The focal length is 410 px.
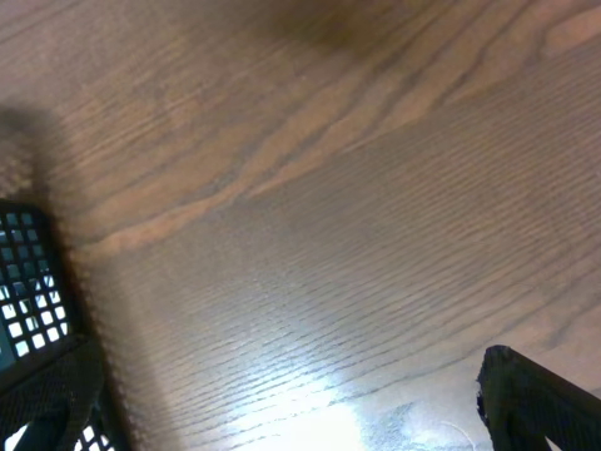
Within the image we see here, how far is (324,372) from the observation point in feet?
0.969

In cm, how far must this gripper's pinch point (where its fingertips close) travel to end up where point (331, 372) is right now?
21.4

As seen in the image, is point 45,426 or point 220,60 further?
point 220,60

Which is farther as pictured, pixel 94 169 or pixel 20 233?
pixel 94 169

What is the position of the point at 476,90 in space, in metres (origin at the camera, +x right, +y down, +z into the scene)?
(0.118, -0.091, 0.275)

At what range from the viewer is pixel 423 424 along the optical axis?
0.290 meters

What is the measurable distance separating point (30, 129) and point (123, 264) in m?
0.130

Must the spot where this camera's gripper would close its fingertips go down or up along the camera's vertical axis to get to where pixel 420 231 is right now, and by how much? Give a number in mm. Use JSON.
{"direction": "up", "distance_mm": 31}

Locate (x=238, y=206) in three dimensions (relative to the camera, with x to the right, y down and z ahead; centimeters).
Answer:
(-4.5, -1.4, 29.6)

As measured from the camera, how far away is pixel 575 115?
0.270m

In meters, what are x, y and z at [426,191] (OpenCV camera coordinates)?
(0.086, -0.024, 0.282)

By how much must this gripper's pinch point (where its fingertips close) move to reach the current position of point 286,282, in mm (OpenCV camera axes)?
(-7, 7, 200)

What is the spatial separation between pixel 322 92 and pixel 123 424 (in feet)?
0.969

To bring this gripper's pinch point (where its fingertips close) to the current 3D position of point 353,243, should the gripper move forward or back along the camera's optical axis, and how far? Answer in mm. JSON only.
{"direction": "forward", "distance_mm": 194}

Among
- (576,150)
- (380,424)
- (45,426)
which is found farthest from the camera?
(380,424)

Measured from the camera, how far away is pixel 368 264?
28.8 centimetres

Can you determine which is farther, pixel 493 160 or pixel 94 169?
pixel 94 169

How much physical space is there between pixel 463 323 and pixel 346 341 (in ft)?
0.269

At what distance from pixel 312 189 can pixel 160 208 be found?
0.115 meters

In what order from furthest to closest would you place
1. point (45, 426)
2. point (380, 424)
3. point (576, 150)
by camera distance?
point (380, 424)
point (576, 150)
point (45, 426)

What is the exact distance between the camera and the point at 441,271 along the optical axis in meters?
0.284

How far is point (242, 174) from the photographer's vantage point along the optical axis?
11.59 inches

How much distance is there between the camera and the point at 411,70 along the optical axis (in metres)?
0.279

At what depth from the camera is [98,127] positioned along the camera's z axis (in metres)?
0.304

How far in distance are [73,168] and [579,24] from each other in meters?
0.369

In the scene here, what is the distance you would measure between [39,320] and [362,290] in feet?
0.728

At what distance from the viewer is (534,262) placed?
0.277m
